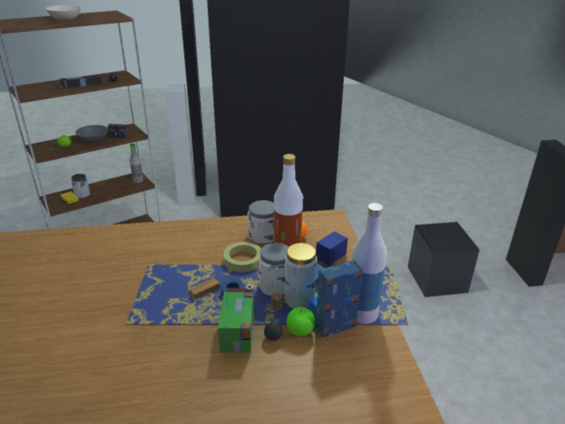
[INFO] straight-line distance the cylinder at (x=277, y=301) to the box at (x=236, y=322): 0.15 m
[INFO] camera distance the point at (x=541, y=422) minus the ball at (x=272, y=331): 0.88 m
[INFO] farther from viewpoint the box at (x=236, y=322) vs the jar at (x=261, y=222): the jar
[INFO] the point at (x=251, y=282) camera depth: 1.33 m
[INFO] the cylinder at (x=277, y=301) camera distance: 1.22 m
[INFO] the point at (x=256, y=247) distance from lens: 1.42 m
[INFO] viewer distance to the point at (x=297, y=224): 1.35 m
